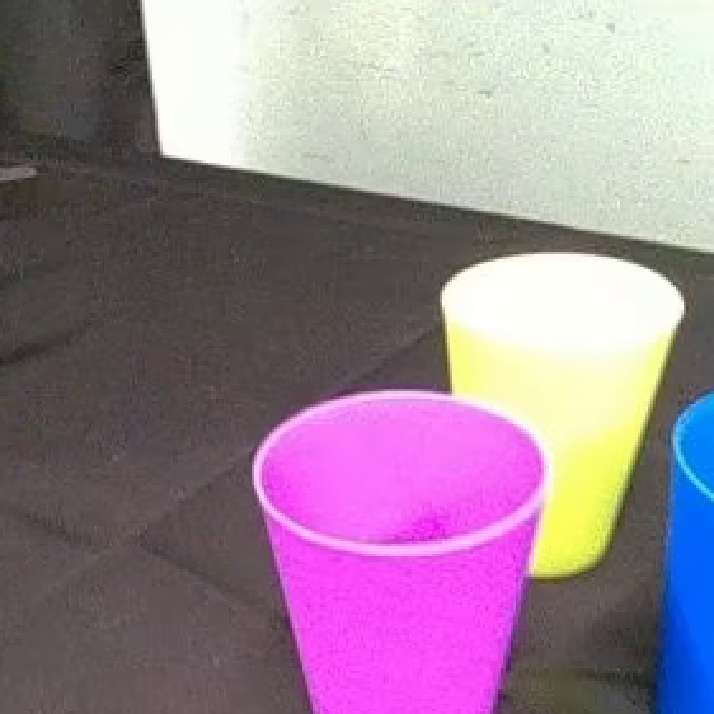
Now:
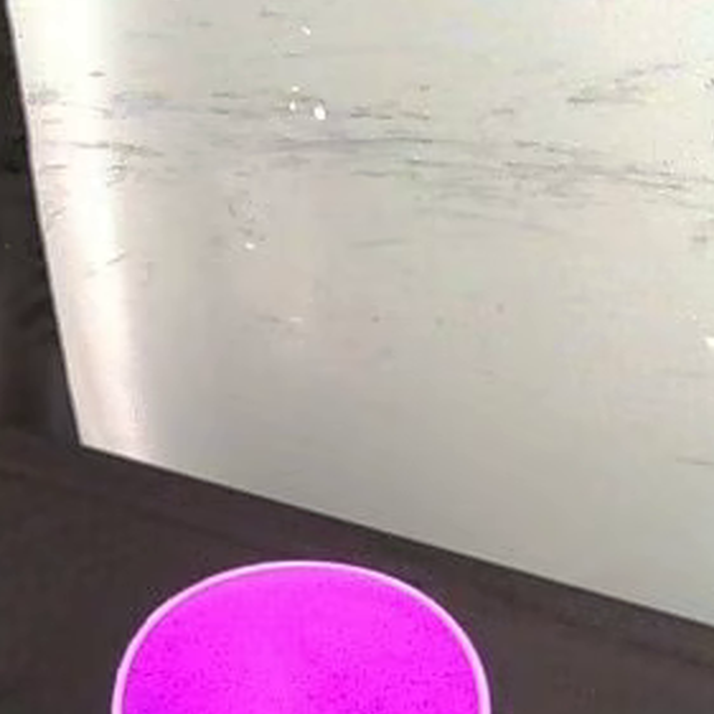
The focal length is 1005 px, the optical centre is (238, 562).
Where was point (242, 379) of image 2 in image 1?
[333, 135]
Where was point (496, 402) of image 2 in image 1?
[596, 137]
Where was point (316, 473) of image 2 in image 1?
hidden
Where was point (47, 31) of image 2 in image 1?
out of view
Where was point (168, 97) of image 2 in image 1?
out of view
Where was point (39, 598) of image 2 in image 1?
[128, 258]
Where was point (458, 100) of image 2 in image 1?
out of view
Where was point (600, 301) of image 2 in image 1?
out of view
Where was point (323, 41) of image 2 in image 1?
out of view
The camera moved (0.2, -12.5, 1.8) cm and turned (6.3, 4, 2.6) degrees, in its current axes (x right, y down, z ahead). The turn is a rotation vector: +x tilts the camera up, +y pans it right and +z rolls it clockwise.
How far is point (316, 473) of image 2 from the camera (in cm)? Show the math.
In image 1: hidden, so can't triangulate
Depth by eye ≈ 97.0 cm
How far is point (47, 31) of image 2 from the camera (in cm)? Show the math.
In image 1: out of view, so can't triangulate
Depth by eye ≈ 93.1 cm
